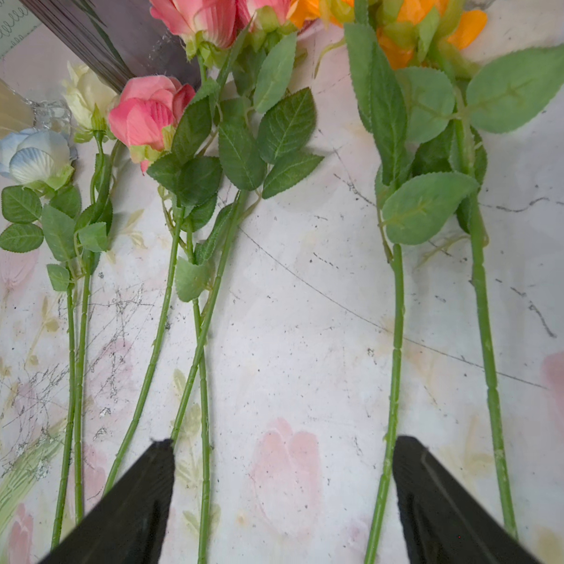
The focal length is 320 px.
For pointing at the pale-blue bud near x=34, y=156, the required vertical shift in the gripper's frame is up.
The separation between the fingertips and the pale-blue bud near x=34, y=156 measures 41 centimetres.
